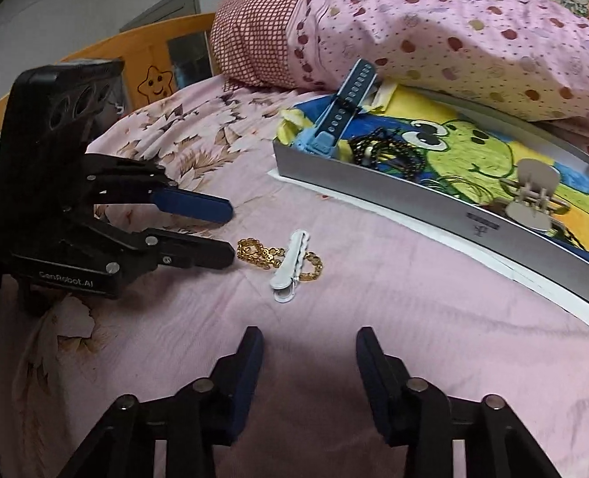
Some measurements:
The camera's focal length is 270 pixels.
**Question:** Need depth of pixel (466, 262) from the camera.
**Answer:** 150 millimetres

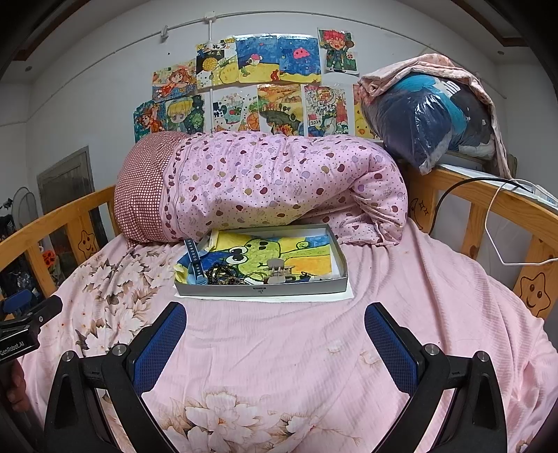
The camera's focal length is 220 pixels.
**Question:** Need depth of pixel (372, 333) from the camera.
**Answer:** 96 millimetres

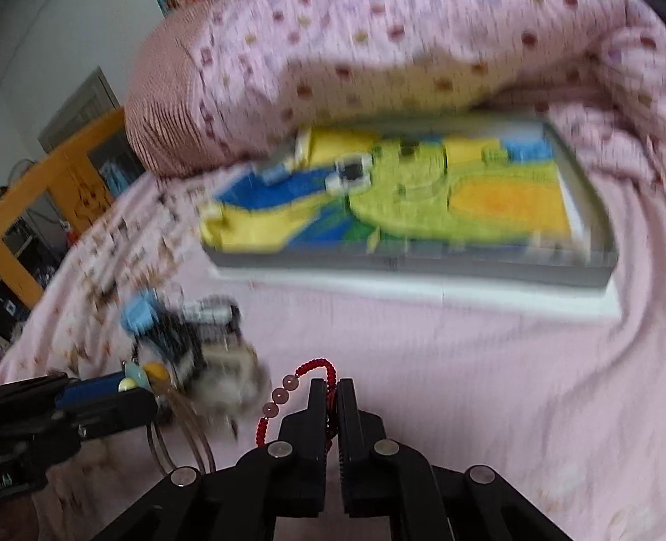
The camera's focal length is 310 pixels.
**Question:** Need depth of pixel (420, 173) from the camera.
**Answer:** 315 millimetres

